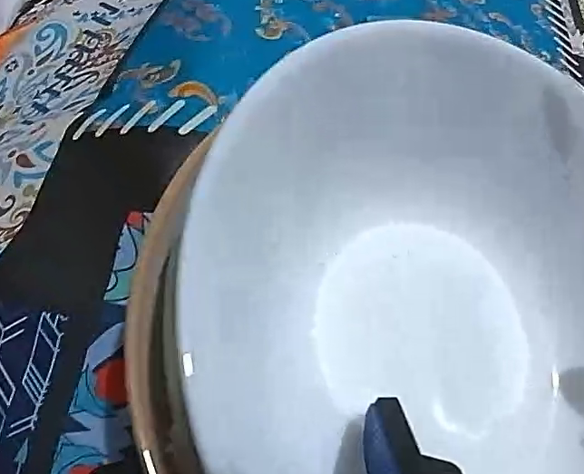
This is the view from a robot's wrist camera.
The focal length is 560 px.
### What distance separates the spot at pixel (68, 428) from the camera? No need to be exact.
about 12cm

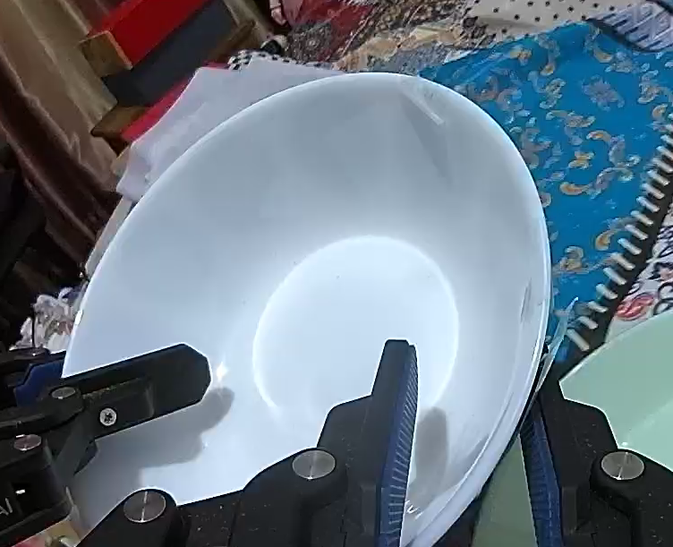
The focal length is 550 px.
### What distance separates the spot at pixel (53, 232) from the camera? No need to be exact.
about 158cm

